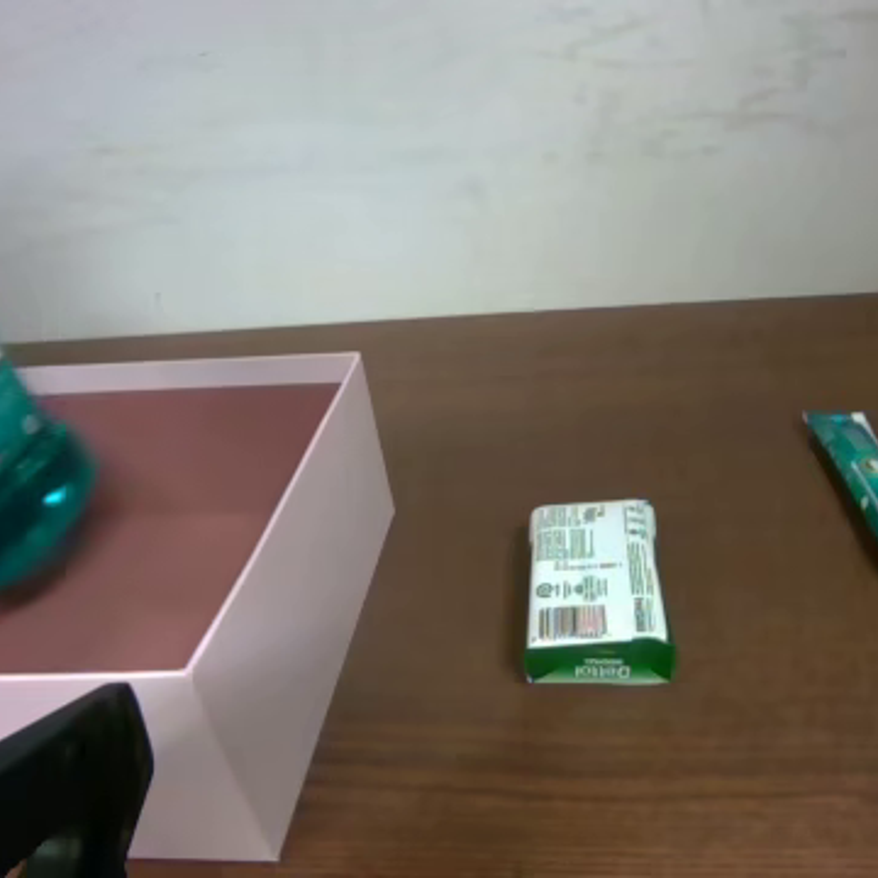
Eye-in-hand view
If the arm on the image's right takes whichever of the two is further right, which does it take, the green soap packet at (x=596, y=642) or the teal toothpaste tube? The teal toothpaste tube
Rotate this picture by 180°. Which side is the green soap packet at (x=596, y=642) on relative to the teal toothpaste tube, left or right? Right
